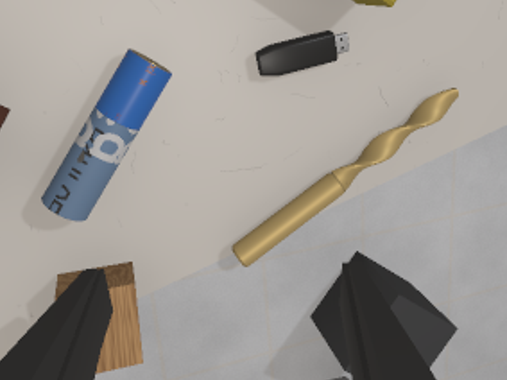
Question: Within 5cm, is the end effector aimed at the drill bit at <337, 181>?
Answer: nope

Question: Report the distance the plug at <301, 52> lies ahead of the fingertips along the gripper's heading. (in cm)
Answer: 12.0cm

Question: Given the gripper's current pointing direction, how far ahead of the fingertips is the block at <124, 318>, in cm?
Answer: 6.4cm

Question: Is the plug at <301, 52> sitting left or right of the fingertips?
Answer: right

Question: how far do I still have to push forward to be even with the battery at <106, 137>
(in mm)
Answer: 82mm

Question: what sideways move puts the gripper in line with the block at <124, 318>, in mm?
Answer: 48mm left

